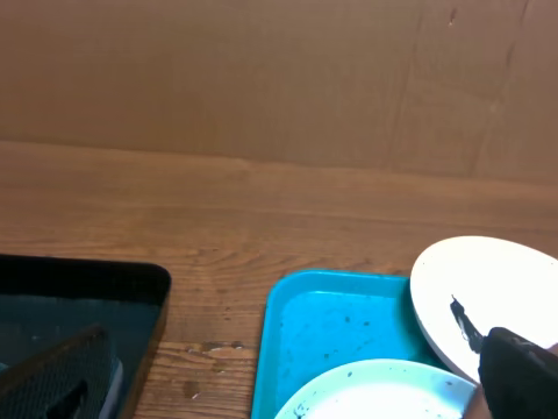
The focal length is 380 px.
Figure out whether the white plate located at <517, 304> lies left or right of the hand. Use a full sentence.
For alignment with the white plate located at <517, 304>, the direction of travel is right.
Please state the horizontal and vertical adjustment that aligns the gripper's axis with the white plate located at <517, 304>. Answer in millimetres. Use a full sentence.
The gripper should go 205 mm to the right and 159 mm down.
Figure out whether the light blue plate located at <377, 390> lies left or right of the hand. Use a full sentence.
For alignment with the light blue plate located at <377, 390>, the direction of travel is right.
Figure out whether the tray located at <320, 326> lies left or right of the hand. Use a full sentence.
For alignment with the tray located at <320, 326>, the direction of travel is right.
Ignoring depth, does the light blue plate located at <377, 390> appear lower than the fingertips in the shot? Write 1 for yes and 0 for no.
1.
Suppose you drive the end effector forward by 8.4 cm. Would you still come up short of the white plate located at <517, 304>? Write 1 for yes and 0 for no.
1
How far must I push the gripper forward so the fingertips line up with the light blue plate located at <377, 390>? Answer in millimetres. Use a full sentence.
Counting only the direction the gripper points, the light blue plate located at <377, 390> is ahead of the jaw tips by 106 mm.
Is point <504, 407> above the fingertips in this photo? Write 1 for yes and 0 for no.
0.
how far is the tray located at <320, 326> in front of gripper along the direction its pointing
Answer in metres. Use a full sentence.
The approach depth from the fingertips to the tray located at <320, 326> is about 0.171 m.
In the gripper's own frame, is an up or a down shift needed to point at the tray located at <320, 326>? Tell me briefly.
Go down.
